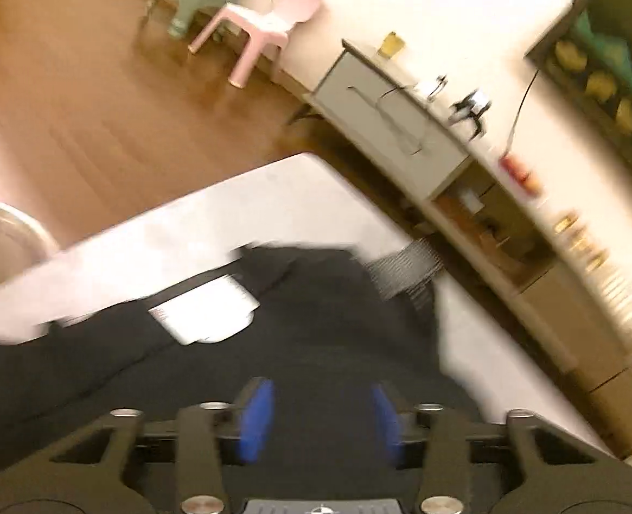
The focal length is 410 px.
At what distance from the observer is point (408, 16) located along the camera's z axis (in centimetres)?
154.5

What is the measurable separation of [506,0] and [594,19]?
15.32 inches

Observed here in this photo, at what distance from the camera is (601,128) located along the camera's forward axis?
4.150 ft

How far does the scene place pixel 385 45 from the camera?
161.8 cm

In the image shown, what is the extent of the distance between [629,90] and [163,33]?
2109 millimetres

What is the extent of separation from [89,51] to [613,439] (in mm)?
2869

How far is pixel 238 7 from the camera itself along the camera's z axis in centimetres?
167.6

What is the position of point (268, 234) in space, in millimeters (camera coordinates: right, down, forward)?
(-49, -24, 416)

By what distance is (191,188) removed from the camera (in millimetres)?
1094

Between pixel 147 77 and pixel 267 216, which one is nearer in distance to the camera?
pixel 267 216

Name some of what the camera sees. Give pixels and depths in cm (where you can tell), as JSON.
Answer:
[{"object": "table", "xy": [197, 217], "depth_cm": 36.9}, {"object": "garment", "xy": [327, 331]}]

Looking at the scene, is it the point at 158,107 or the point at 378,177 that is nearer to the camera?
the point at 158,107

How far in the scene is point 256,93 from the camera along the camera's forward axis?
175.0 centimetres

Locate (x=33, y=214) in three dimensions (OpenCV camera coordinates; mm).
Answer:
(-628, -108, 741)

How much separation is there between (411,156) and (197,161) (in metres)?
0.76

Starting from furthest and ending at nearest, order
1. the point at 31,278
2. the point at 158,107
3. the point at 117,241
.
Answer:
the point at 158,107 → the point at 117,241 → the point at 31,278

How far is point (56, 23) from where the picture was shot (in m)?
1.29

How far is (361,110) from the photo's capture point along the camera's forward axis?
1469 millimetres
